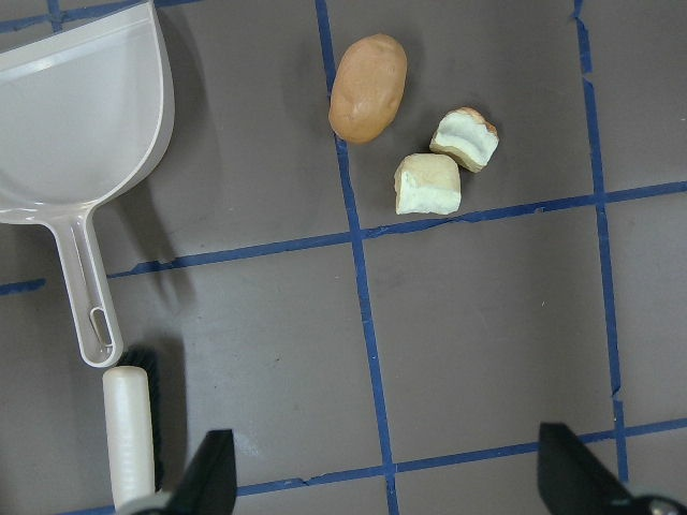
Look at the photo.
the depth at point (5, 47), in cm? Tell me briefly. Point (5, 47) lies at roughly 45.6 cm from the camera.
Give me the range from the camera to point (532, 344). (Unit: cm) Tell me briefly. The camera is separated from point (532, 344) by 49.1 cm.
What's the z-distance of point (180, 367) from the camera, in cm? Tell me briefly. Seen from the camera, point (180, 367) lies at a depth of 48.8 cm.
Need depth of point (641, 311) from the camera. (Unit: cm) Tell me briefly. The distance between the lens and point (641, 311) is 48.9 cm.
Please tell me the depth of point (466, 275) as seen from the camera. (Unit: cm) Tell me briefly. Measured from the camera, point (466, 275) is 48.2 cm away.
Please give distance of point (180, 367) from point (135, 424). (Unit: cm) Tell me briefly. Measured in 3D, the distance from point (180, 367) to point (135, 424) is 6.8 cm.
